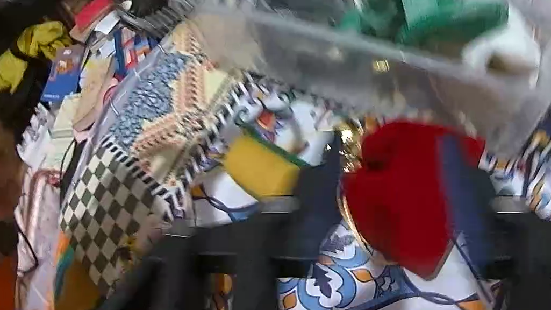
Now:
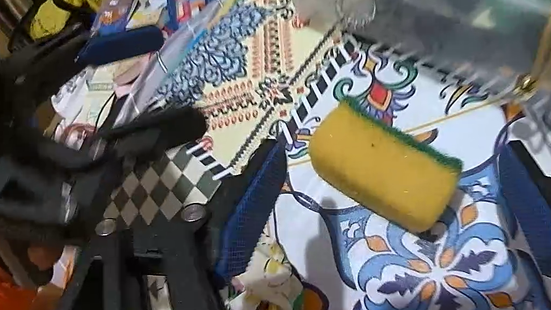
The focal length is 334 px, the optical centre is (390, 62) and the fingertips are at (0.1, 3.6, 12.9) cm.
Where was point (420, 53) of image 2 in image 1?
[296, 82]
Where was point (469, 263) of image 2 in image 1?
[335, 245]
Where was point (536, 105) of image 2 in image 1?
[392, 117]
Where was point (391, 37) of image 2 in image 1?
[276, 72]
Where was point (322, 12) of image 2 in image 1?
[227, 56]
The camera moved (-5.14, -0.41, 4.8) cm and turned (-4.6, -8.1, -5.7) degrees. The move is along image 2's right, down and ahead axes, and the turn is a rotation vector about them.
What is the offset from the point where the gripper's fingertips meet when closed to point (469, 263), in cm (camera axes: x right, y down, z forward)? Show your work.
In image 1: (335, 245)
Lens distortion: too large to triangulate
Estimated depth ≈ 12.6 cm
Right of the camera ≈ 3.5 cm
Down from the camera ≈ 9.0 cm
From the fingertips = (right, down, depth) − fingertips = (3.5, 9.0, 12.6) − (0.1, 3.6, 12.9) = (3.4, 5.4, -0.3) cm
Between the fingers? no
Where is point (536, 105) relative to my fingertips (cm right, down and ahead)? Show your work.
In image 1: (392, 117)
Lens distortion: too large to triangulate
Estimated depth ≈ 15.9 cm
Right of the camera ≈ 7.5 cm
Down from the camera ≈ 2.2 cm
From the fingertips = (right, down, depth) − fingertips = (7.5, 2.2, 15.9) − (0.1, 3.6, 12.9) = (7.4, -1.4, 3.0) cm
Between the fingers? no
